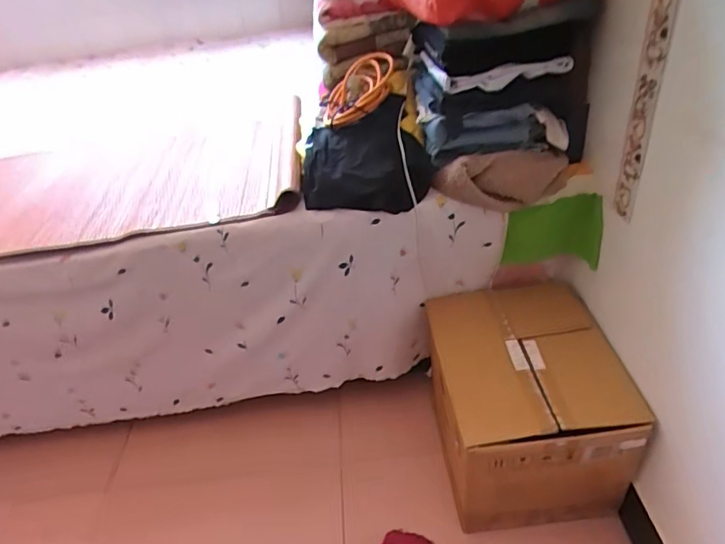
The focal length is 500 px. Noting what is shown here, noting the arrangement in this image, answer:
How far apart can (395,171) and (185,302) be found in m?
0.56

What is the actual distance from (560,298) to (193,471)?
39.14 inches

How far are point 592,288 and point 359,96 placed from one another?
65.2cm

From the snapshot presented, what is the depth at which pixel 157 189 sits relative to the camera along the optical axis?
119.0cm

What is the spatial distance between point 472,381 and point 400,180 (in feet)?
1.43

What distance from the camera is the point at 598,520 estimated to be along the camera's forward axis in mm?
1063

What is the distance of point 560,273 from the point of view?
3.646 ft

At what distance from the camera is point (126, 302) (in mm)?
1118

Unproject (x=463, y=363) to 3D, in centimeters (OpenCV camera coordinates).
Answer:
(21.1, 19.3, 105.1)

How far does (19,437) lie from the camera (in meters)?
1.36

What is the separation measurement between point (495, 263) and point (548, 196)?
199 mm

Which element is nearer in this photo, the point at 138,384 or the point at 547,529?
the point at 547,529

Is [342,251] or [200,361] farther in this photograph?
[200,361]

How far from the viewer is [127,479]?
4.206ft

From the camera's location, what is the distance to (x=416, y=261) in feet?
3.77

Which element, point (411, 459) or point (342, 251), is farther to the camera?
point (411, 459)

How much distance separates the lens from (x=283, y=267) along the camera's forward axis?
3.621 ft

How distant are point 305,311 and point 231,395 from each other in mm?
356

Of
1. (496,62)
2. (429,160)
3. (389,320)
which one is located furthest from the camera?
(389,320)

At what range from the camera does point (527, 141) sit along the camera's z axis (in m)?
1.01

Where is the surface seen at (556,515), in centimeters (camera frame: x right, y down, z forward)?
(41.2, 51.9, 106.5)

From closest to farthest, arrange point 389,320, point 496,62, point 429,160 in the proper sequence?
point 496,62
point 429,160
point 389,320

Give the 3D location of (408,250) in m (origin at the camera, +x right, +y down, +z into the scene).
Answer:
(0.104, -0.047, 1.123)
